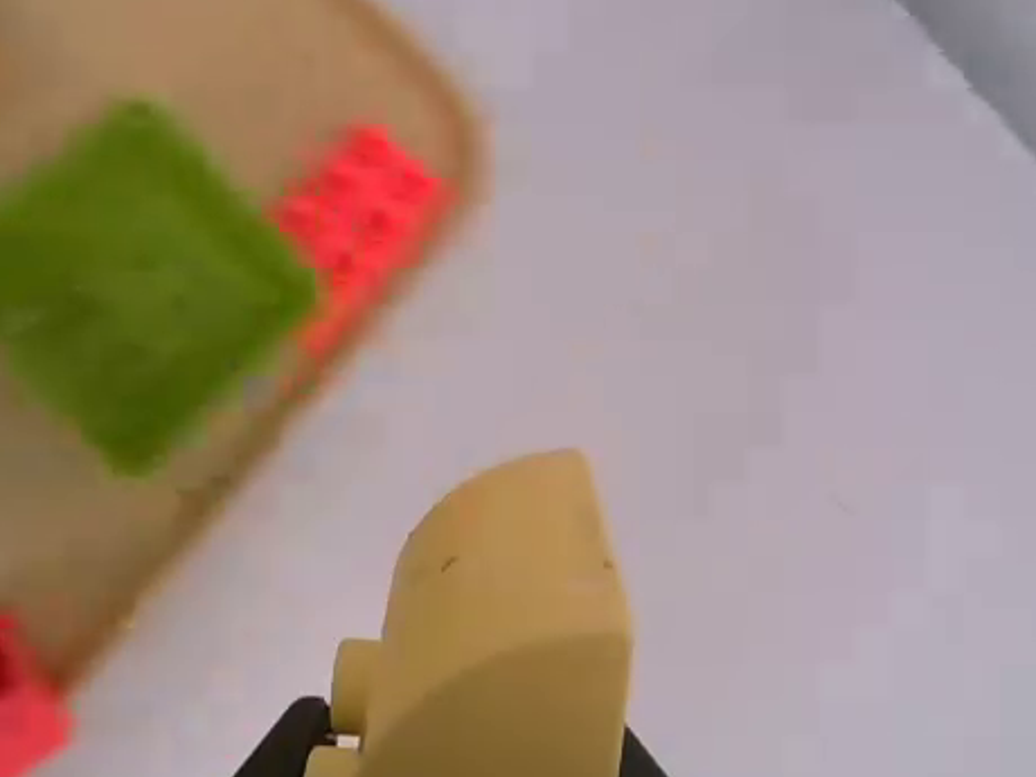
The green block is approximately 0.061 meters in width.
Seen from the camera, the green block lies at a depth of 0.196 meters.
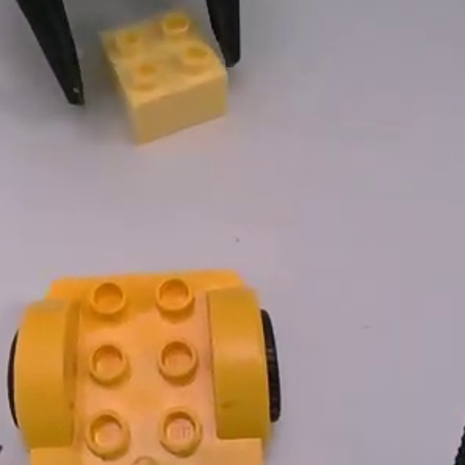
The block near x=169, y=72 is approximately 0.033 meters in width.
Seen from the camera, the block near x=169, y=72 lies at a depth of 0.192 meters.
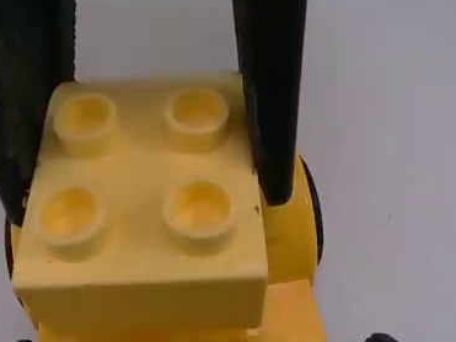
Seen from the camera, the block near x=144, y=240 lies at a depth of 0.062 meters.
